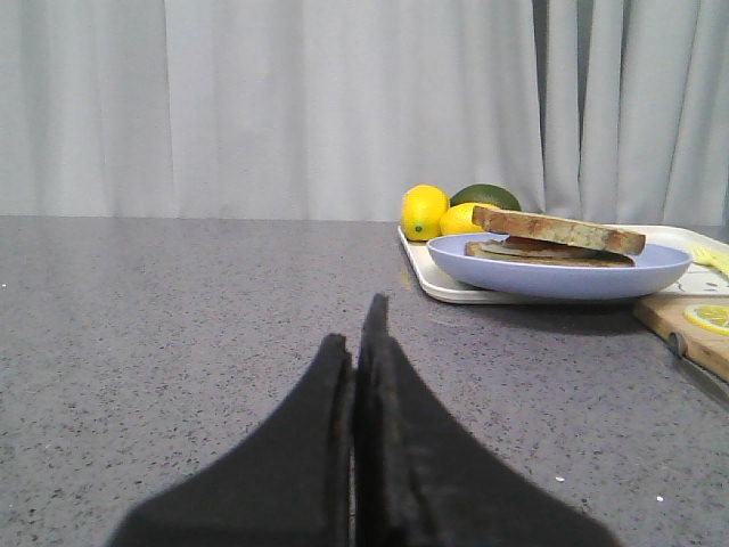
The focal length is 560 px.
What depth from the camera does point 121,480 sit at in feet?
0.855

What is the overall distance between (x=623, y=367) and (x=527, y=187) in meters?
0.454

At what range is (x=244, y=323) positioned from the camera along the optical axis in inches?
17.38

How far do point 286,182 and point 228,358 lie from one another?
0.439 metres

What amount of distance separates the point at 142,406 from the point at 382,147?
534 mm

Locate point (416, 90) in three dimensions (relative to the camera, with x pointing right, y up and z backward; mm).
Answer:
(69, 213, -758)

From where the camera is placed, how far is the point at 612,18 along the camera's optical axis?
2.437 ft

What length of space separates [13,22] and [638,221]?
2.928 ft

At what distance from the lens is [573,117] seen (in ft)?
2.555

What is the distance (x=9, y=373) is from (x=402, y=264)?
36.5cm

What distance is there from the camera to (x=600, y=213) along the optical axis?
0.822 metres

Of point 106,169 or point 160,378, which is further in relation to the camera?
point 106,169

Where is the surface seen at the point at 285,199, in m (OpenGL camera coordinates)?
(-0.114, 0.068, -0.794)

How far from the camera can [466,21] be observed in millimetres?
736

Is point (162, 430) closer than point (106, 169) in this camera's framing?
Yes

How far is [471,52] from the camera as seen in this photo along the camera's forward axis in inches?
29.39

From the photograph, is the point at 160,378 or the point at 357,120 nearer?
the point at 160,378

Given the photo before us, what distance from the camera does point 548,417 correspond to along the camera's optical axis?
1.053 feet

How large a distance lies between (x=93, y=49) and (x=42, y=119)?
117 millimetres

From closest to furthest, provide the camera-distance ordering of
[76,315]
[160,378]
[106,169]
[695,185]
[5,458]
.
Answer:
[5,458], [160,378], [76,315], [106,169], [695,185]

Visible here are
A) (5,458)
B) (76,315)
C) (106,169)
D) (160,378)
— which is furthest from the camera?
(106,169)

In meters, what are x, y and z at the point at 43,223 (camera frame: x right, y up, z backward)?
(-0.428, 0.032, -0.750)

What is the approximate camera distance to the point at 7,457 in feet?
0.901
